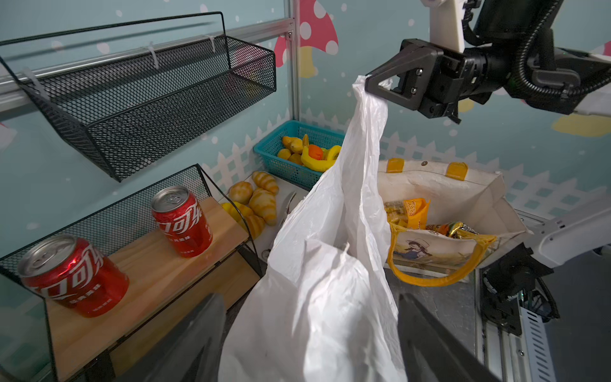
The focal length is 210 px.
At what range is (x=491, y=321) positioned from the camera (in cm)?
46.9

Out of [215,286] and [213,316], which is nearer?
[213,316]

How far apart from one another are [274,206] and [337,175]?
1.330 feet

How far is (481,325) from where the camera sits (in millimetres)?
466

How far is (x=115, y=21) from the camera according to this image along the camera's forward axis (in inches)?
14.47

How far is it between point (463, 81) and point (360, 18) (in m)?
0.514

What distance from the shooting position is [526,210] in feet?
2.235

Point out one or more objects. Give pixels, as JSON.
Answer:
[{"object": "white plastic bag", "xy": [324, 298]}]

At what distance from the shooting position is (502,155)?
63.4 centimetres

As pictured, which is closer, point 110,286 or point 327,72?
point 110,286

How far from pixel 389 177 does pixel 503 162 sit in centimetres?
42.1

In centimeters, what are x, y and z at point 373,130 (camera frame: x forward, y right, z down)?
(27.9, 8.3, -6.6)

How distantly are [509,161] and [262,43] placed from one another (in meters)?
0.819

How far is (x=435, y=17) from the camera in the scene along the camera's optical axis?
0.245 meters

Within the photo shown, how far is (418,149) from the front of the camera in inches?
29.51

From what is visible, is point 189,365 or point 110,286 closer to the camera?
point 189,365

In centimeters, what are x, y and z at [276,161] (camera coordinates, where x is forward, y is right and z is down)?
(73.9, -11.5, -7.4)

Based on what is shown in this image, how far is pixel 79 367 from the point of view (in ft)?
0.913
